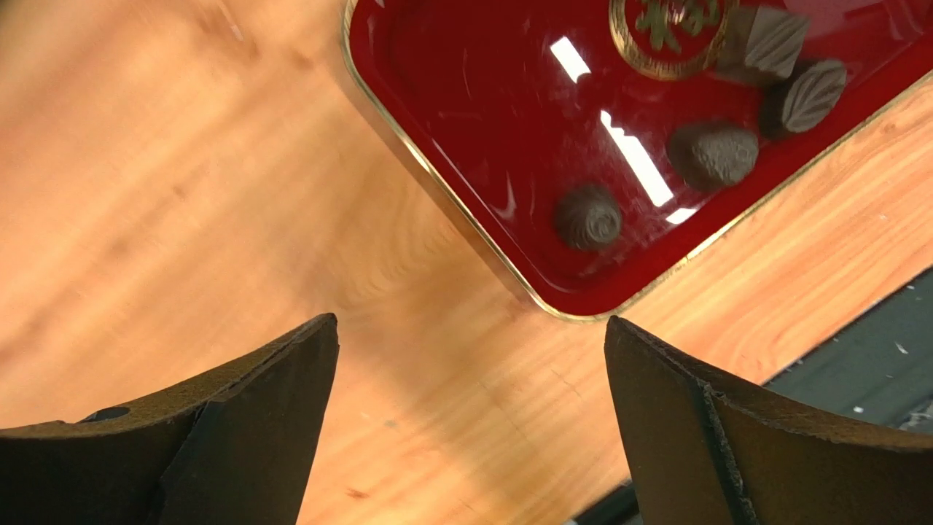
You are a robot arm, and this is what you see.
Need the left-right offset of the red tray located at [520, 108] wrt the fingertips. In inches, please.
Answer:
right 0.8 inches
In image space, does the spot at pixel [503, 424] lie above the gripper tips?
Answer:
no
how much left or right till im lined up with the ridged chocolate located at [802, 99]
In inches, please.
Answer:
right 5.3 inches
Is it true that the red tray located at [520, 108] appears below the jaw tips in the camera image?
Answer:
no
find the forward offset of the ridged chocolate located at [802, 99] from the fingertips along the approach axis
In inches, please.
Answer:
approximately 3.7 inches
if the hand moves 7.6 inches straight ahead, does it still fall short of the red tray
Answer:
no
